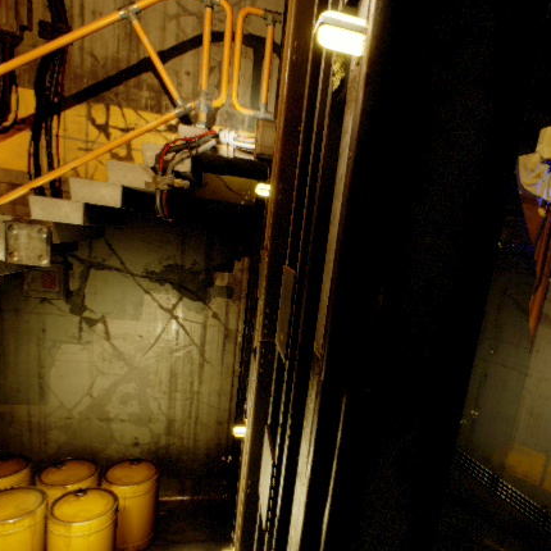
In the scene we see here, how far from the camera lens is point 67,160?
6681 millimetres

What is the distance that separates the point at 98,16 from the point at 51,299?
403 cm

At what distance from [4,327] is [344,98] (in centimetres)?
685

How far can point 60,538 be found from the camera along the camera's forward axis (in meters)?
5.09

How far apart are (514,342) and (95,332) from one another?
6.89 meters

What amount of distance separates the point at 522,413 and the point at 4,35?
30.6 feet

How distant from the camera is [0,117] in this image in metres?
6.47

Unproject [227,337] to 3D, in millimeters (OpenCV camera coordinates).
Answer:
(-795, 1119, 7182)

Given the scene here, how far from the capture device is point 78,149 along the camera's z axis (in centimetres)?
668

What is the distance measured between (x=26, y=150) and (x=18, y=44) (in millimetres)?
1349

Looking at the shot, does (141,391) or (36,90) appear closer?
(36,90)

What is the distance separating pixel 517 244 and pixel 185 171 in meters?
5.22

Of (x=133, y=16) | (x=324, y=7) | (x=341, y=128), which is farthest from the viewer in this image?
(x=133, y=16)

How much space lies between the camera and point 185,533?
6.52 m

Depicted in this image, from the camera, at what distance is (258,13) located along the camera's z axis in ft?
16.1

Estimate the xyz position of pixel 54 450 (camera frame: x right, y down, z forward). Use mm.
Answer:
(-3656, 2981, 7104)

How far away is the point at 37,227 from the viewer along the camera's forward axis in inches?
190

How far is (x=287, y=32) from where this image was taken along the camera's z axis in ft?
13.2

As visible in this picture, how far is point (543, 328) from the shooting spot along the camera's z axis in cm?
601

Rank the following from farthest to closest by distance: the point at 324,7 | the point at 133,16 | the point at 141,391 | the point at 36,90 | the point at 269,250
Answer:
the point at 141,391
the point at 36,90
the point at 133,16
the point at 269,250
the point at 324,7

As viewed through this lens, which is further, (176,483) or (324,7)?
(176,483)

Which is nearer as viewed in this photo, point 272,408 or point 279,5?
point 272,408

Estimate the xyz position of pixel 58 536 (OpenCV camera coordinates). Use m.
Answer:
(-2.66, 3.25, 5.10)
